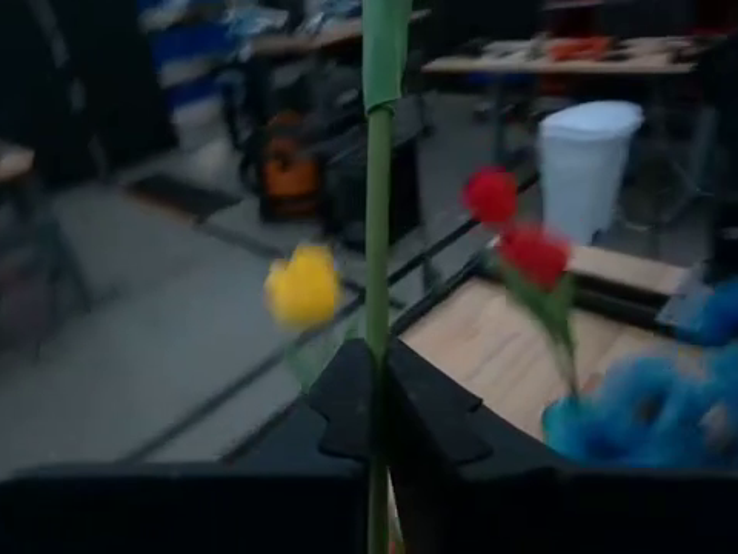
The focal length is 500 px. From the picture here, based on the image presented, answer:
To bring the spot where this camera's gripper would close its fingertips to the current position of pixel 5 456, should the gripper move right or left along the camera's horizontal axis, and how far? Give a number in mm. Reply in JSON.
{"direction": "left", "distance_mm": 1327}

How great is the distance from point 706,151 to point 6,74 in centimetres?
479.0

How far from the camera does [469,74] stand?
2945mm

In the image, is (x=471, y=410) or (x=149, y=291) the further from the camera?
(x=149, y=291)

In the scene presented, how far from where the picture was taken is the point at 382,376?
9.4 cm

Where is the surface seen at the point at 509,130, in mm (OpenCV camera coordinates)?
(1045, -1101, 3805)

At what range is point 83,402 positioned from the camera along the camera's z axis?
6.297 ft

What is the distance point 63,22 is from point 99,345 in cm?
318.7

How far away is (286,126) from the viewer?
3.074 metres

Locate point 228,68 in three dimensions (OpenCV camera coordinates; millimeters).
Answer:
(-1107, -1632, 3831)

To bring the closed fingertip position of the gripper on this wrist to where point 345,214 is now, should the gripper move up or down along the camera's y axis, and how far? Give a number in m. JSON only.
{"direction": "up", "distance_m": 0.354}

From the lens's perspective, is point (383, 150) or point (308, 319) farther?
point (308, 319)

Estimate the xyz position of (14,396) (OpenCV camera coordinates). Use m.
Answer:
(-1.503, 0.505, 1.992)

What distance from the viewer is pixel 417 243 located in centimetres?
270.1

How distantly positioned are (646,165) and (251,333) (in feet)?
8.222

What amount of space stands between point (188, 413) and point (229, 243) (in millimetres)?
1397

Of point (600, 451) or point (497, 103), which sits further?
point (497, 103)

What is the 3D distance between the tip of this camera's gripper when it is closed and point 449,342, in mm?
630

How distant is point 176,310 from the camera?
2.442m

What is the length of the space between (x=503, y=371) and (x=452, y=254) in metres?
1.936

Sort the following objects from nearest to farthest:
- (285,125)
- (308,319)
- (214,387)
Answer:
1. (308,319)
2. (214,387)
3. (285,125)

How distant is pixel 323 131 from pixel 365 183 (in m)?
0.782

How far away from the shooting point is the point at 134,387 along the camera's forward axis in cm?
197.4

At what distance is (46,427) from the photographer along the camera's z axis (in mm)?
1818

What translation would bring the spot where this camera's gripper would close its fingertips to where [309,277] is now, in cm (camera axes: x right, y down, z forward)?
(-4.2, -1.9, 21.6)

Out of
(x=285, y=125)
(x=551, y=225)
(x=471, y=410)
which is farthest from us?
(x=285, y=125)

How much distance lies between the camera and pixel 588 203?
233.6 cm
